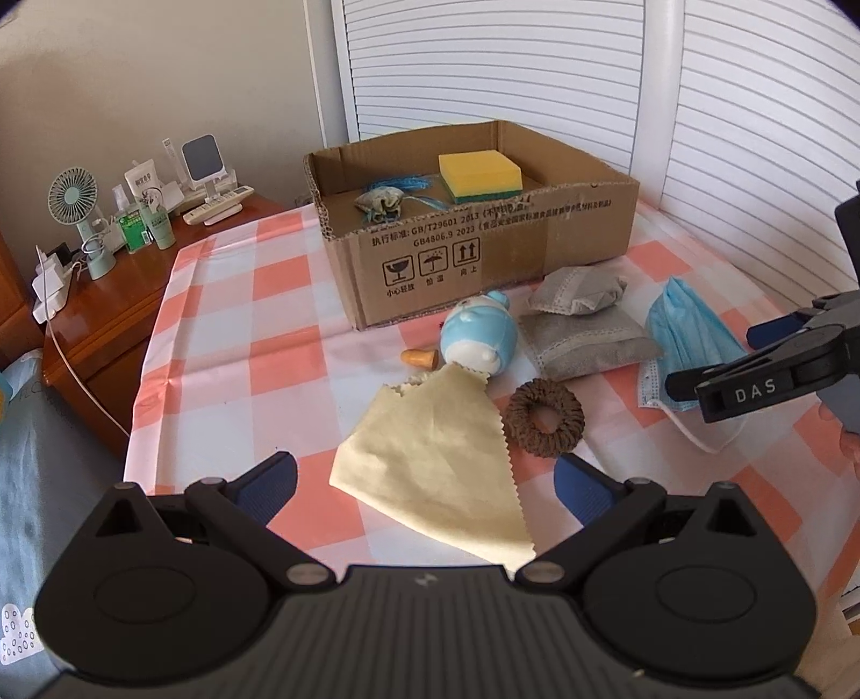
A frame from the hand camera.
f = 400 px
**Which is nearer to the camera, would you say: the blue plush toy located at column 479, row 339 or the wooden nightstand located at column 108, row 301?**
Looks like the blue plush toy.

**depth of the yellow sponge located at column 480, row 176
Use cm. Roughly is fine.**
The yellow sponge located at column 480, row 176 sits about 35cm away.

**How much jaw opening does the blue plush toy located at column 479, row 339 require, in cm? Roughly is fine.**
It's about 4cm across.

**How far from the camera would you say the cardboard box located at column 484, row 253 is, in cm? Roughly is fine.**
About 27cm from the camera.

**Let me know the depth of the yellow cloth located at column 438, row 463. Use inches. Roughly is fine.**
I'd say 8in.

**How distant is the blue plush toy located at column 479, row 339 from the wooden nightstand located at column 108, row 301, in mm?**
Just about 562mm.

